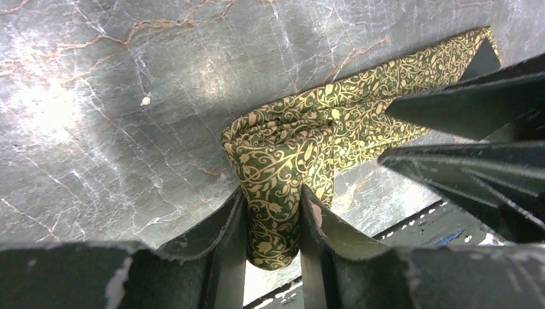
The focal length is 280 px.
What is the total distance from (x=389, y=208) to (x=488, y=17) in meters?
0.191

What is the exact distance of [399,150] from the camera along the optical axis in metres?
0.139

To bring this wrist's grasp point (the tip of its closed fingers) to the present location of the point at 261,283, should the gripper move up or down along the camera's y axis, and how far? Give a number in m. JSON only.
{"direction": "down", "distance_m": 0.078}

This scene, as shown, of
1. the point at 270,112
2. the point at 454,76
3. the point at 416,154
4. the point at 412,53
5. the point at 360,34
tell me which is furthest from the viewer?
the point at 454,76

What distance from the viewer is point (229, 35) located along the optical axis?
0.456 feet

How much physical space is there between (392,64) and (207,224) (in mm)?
171

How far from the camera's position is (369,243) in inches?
2.85

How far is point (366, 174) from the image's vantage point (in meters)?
0.227

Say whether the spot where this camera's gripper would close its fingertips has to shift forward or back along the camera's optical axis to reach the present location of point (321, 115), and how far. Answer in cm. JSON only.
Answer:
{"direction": "forward", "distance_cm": 2.1}

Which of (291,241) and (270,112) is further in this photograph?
(270,112)

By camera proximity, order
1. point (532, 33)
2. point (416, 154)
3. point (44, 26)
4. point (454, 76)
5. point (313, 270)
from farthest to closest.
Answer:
point (532, 33), point (454, 76), point (416, 154), point (44, 26), point (313, 270)

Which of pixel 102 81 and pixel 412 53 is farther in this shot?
pixel 412 53

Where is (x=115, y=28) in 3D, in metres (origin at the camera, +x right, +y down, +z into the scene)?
(-0.068, -0.053, 0.115)

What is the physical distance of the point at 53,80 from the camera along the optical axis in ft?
0.363

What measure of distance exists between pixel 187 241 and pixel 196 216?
9.2 cm

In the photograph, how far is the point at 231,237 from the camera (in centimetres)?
8.0

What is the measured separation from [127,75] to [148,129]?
0.085 ft

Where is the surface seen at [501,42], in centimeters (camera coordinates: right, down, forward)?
(21.7, -10.9, 26.6)

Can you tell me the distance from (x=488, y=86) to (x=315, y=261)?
0.122 meters

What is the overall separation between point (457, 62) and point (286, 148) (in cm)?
20.3

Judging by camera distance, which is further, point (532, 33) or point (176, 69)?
point (532, 33)

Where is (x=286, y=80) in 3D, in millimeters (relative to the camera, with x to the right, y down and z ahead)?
(6, -44, 164)

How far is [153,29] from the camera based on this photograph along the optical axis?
12.2 centimetres

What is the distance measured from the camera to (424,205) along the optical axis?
0.294m

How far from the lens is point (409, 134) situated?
0.700ft

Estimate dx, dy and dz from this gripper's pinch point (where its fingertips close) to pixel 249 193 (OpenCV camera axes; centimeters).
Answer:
(-0.9, -0.3, -3.6)

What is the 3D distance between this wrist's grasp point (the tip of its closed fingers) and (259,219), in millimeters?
35
